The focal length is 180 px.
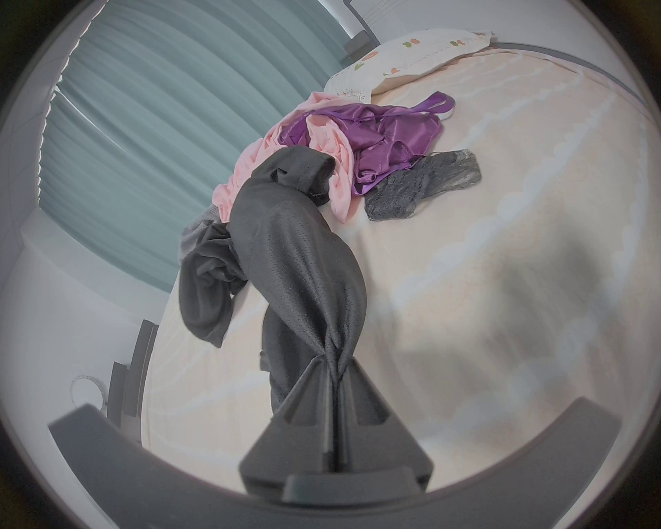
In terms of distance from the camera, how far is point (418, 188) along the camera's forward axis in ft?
0.39

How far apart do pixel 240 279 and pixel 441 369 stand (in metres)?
0.23

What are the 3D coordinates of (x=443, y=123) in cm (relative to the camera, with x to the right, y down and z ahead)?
(12.7, -15.7, 14.4)

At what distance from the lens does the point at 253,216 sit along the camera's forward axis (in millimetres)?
148

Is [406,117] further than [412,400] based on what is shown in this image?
Yes

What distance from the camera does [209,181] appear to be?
119.3 centimetres

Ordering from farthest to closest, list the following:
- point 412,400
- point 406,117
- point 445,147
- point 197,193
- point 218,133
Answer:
point 197,193, point 218,133, point 406,117, point 445,147, point 412,400

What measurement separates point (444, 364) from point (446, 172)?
12.7cm

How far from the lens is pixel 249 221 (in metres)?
0.15

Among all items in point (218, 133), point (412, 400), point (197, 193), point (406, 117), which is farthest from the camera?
point (197, 193)

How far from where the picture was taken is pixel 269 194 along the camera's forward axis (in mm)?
152

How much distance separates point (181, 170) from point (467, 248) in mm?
1745

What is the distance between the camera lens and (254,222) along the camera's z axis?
0.14 m

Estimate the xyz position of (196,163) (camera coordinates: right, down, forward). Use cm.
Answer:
(-103.2, -78.2, 105.2)

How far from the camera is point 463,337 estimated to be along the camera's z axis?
0.07 meters

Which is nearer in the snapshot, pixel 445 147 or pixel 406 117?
pixel 445 147

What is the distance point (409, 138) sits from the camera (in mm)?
143

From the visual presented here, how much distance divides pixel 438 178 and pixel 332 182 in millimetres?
97

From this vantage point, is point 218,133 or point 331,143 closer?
point 331,143

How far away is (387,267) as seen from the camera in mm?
116

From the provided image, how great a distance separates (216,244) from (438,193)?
0.23 meters

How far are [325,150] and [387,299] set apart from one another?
0.16 metres

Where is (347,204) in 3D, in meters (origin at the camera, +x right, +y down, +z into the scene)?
(0.016, -0.056, 0.160)
